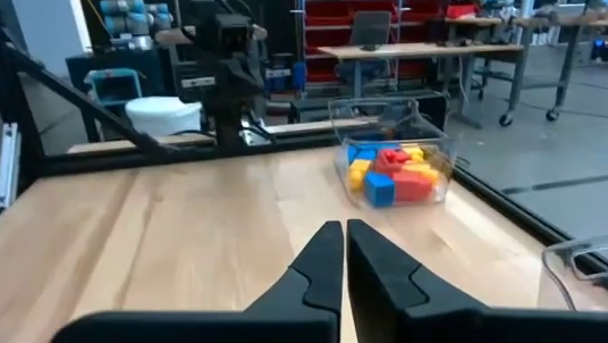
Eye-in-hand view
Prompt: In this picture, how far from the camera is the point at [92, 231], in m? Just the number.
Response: 0.508

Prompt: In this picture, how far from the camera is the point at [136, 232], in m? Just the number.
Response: 0.504

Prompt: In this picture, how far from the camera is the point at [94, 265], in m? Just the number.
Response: 0.439

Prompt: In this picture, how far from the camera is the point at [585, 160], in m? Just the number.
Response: 2.732

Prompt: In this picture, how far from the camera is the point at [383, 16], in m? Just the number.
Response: 3.509

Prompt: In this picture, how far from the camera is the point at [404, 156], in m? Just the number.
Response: 0.600

